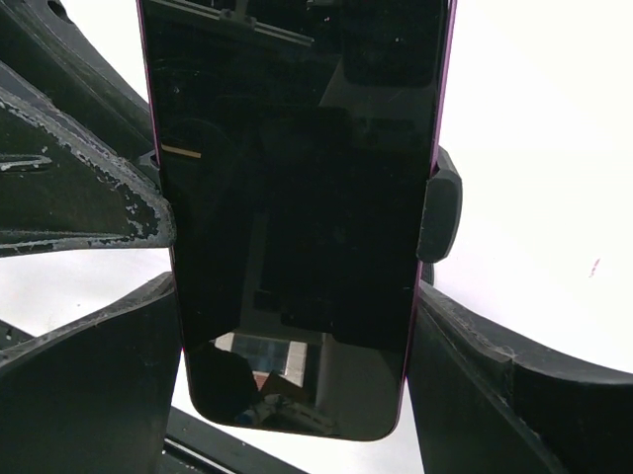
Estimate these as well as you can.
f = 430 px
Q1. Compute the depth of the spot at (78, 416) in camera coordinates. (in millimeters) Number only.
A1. 72

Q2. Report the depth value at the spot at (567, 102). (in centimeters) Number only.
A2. 33.1

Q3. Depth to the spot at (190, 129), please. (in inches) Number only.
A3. 4.0

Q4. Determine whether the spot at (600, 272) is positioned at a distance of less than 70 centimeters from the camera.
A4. yep

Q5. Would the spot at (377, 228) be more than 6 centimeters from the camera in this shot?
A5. yep

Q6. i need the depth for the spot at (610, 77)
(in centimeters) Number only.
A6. 33.1

